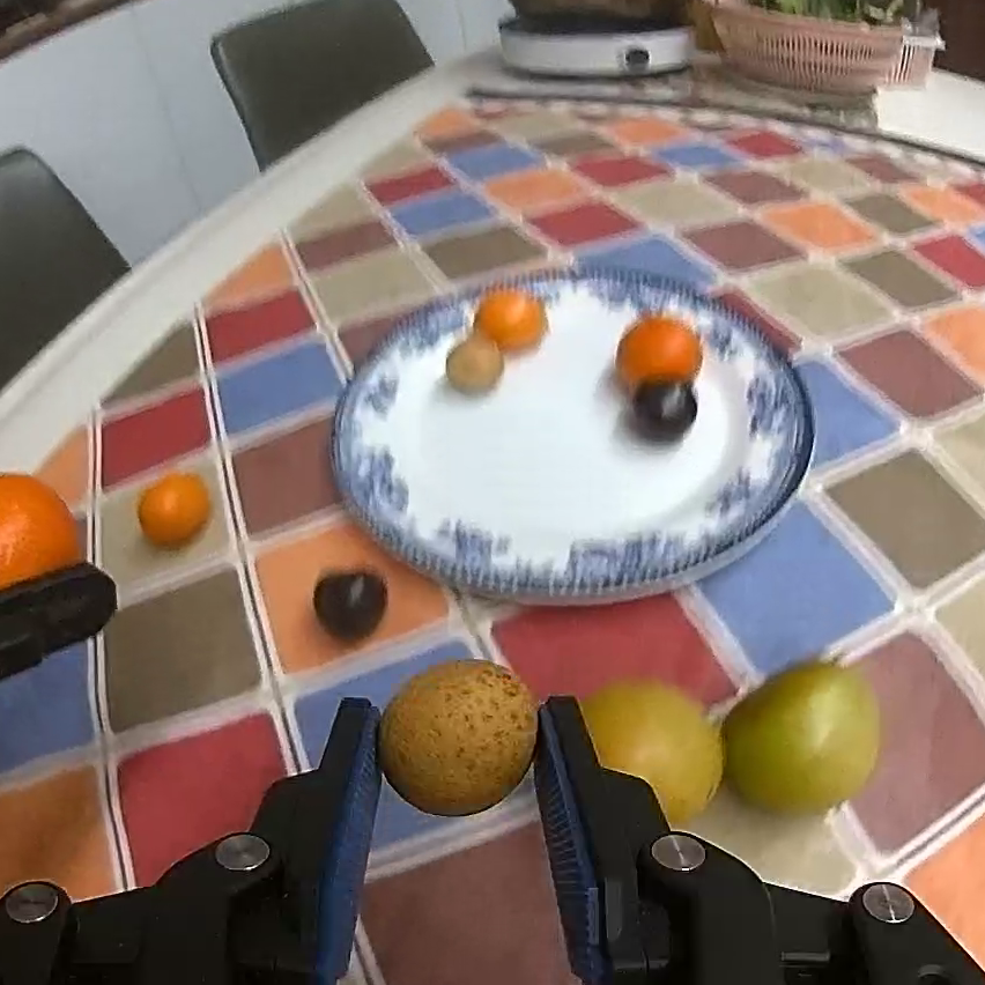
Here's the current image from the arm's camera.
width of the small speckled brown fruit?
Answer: 0.025 m
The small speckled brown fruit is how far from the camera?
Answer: 0.107 m
